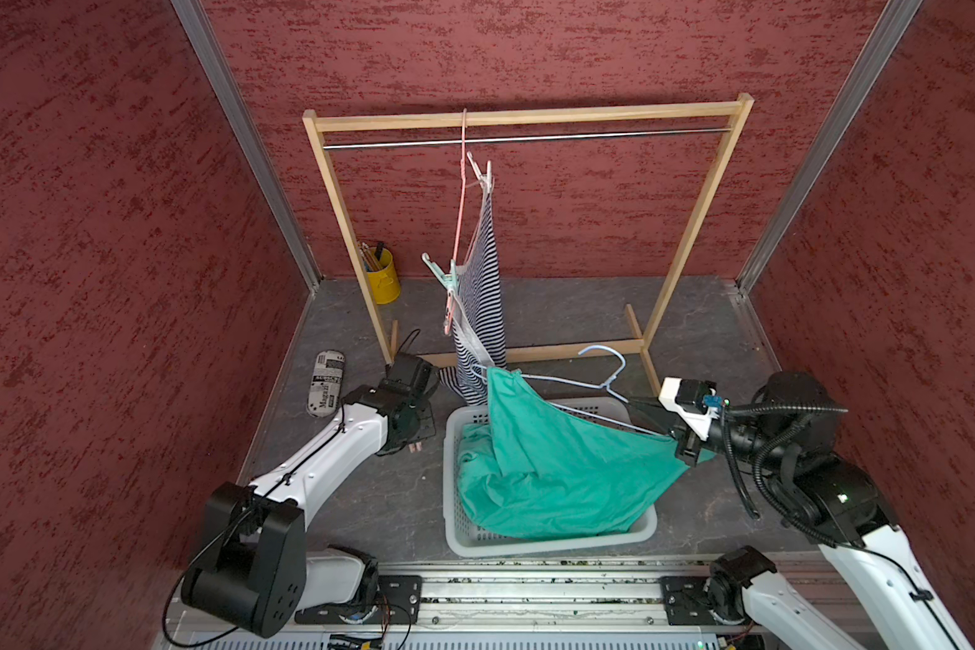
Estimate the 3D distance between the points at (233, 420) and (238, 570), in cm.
56.2
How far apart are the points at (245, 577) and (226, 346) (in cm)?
60.5
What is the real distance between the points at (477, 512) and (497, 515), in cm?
5.3
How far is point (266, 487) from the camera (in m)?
0.453
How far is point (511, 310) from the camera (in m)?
1.179
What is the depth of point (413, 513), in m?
0.846
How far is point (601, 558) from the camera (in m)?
0.815
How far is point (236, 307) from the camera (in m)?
0.915
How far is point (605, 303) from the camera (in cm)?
119.2
